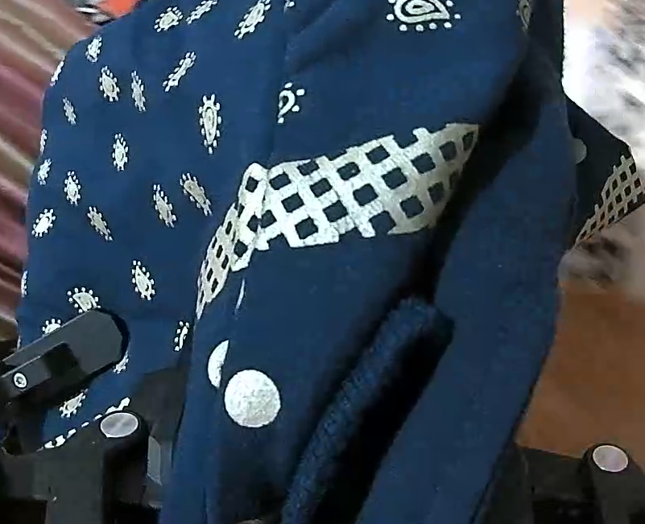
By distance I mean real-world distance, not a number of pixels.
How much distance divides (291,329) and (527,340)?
34 mm

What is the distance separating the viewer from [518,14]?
7.1 cm

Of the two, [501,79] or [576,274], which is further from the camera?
[576,274]

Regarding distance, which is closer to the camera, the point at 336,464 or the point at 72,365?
the point at 336,464

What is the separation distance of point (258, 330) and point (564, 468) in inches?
2.36

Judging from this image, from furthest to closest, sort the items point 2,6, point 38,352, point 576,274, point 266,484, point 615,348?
point 2,6 > point 576,274 > point 615,348 > point 38,352 > point 266,484

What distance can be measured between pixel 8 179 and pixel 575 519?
67.01 inches

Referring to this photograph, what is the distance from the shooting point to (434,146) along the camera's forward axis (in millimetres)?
68

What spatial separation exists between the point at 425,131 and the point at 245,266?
32mm

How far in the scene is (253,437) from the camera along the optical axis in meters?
0.064

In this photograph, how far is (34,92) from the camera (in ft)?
4.688

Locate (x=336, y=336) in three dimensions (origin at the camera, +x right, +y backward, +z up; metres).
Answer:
(0.002, -0.065, -0.010)

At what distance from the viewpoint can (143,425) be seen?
0.078 meters

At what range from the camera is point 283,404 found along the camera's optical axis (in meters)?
0.064

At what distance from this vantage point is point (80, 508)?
0.059 m

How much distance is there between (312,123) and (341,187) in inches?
0.44

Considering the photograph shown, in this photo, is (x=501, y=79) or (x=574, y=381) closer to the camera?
(x=501, y=79)

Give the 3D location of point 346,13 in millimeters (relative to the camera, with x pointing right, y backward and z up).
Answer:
(4, -73, 40)

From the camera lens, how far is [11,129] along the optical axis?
54.52 inches

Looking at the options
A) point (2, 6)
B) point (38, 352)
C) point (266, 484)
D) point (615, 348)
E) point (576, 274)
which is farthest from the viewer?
point (2, 6)

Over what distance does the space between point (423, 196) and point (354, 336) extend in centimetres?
2.1

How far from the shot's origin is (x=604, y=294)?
23.4 cm

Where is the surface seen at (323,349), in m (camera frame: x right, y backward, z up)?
(0.000, -0.065, -0.012)
